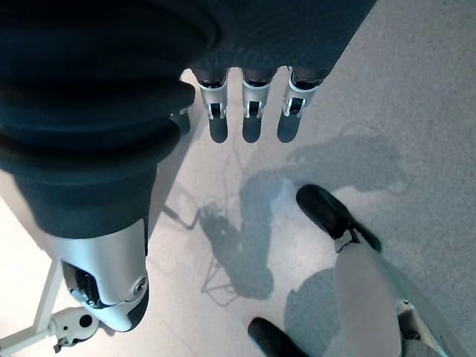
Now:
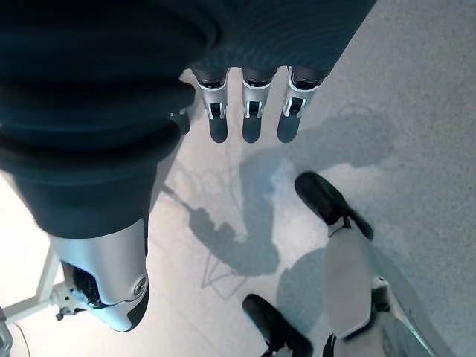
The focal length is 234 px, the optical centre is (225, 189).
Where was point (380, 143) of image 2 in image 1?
[379, 153]
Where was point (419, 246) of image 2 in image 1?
[431, 257]
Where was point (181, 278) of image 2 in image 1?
[183, 303]
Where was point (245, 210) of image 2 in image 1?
[247, 227]
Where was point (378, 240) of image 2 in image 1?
[387, 252]
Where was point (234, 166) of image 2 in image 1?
[234, 182]
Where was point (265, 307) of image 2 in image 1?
[273, 331]
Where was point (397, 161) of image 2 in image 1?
[398, 169]
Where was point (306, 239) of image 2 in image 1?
[311, 254]
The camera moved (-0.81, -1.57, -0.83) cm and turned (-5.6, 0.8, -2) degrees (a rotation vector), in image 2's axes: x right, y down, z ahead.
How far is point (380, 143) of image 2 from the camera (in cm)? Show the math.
In image 1: (379, 153)
Lens distortion: small
Without the rotation = (379, 153) rotated by (5.6, -0.8, 2) degrees = (379, 135)
Parallax in y = 135 - 143 = -8 px, too small to triangulate
Depth by eye ≈ 51.7 cm
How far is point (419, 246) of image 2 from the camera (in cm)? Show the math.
In image 1: (431, 257)
Lens distortion: small
Without the rotation = (431, 257) rotated by (5.6, -0.8, 2) degrees = (418, 239)
Parallax in y = 239 - 246 = -7 px, too small to triangulate
Depth by eye ≈ 50.1 cm
